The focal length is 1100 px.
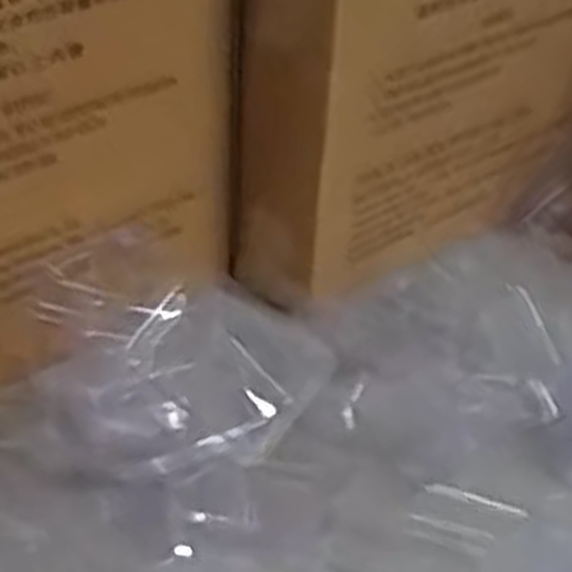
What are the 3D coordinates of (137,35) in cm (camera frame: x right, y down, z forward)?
(-8.1, -13.5, 60.0)

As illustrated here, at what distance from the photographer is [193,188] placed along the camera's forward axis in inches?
26.78

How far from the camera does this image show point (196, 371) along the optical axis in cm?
58.9

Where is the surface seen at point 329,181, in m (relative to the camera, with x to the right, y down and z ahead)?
(0.025, -0.062, 0.667)

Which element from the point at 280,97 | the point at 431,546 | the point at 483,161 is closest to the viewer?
the point at 431,546

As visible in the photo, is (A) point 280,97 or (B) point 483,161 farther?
(B) point 483,161

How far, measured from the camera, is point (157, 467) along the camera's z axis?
55.2cm

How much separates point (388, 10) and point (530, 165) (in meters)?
0.227

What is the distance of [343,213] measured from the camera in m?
0.685

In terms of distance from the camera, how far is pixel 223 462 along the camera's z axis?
21.80 inches

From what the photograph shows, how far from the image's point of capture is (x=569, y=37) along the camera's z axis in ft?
2.543

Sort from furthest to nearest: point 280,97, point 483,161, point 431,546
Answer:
point 483,161 → point 280,97 → point 431,546

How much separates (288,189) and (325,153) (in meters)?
0.038

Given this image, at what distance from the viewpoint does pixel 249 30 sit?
0.629 m

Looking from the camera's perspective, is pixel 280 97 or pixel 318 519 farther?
pixel 280 97

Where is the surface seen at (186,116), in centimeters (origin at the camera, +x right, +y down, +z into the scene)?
(-5.8, -9.8, 64.5)

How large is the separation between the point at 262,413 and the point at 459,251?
0.854ft

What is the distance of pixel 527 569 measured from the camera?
531 mm

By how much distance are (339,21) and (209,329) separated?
0.588 ft

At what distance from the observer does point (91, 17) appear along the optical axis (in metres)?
0.575

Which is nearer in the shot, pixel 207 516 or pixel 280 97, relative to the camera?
pixel 207 516

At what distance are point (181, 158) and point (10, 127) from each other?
4.91 inches
